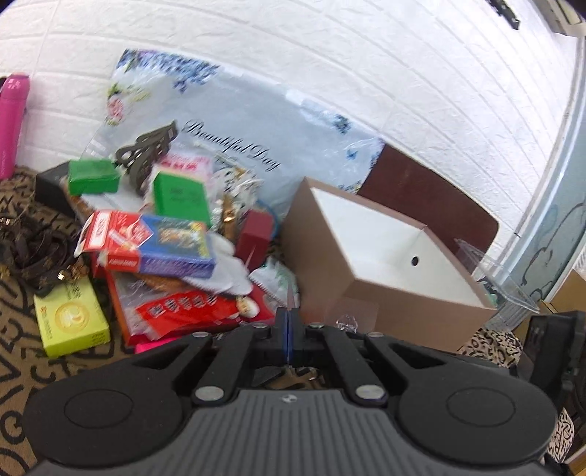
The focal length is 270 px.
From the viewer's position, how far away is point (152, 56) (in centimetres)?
30.2

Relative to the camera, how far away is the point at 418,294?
25.6cm

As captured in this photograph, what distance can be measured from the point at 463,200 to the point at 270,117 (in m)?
0.47

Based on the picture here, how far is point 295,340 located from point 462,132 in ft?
2.03

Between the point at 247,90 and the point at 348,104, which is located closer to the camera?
the point at 247,90

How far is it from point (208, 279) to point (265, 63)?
1.154 feet

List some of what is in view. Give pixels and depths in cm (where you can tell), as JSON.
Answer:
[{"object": "thin clear plastic hook sheet", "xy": [347, 323]}, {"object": "yellow-green box", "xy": [70, 322], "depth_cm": 16.8}, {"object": "pink bottle", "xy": [11, 121]}, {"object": "dark red box", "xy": [256, 234], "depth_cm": 30.4}]

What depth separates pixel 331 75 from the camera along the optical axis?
388 mm

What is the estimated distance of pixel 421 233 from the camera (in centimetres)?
52.8

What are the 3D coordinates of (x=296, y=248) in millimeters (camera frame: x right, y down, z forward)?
(11, 1, 386)

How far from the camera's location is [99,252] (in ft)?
0.53

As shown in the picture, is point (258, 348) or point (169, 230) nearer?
point (258, 348)

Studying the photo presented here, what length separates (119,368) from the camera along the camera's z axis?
62mm

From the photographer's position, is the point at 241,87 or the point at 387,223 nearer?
the point at 241,87

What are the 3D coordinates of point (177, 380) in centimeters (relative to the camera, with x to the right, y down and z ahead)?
(-3.0, 3.6, 6.3)

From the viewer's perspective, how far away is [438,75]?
0.41 meters

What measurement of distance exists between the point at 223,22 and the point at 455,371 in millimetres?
483

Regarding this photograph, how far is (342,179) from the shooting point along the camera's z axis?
0.46m
